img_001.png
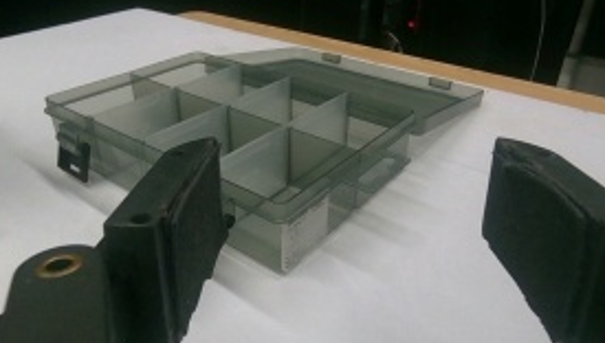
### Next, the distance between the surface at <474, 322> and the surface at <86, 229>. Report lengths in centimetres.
My estimate is 19.7 cm.

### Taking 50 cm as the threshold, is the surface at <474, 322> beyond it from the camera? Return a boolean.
False

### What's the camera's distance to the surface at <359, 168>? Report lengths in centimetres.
Its depth is about 24.0 cm.

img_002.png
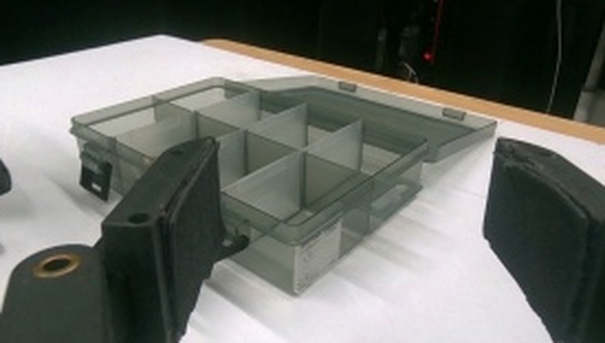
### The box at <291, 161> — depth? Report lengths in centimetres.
Maybe 27.1 cm.

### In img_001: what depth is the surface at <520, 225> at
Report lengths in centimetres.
Around 8.8 cm.

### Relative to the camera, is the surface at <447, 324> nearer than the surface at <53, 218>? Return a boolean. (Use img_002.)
True

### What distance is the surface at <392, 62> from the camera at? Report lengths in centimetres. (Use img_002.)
Estimated at 204.8 cm.

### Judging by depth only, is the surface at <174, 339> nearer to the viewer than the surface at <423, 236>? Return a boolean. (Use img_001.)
True

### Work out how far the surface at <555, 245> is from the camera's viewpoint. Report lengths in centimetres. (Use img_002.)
About 8.1 cm from the camera.

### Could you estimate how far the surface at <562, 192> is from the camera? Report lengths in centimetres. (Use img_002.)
The camera is 8.0 cm from the surface at <562, 192>.

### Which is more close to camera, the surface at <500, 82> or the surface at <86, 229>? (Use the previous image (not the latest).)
The surface at <86, 229> is closer.

